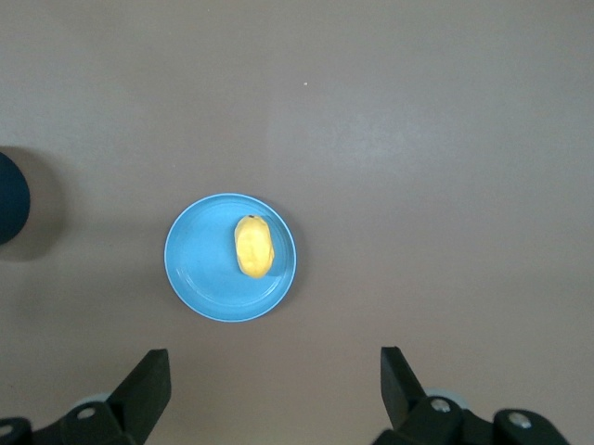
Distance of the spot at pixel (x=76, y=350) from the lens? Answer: Its depth is about 58.3 cm.
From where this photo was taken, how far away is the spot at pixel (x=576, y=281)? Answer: Roughly 56.5 cm.
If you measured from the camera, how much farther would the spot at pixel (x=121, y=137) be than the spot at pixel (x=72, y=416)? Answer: Roughly 43.4 cm.
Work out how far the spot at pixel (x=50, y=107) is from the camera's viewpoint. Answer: The camera is 53.0 cm from the spot at pixel (x=50, y=107).
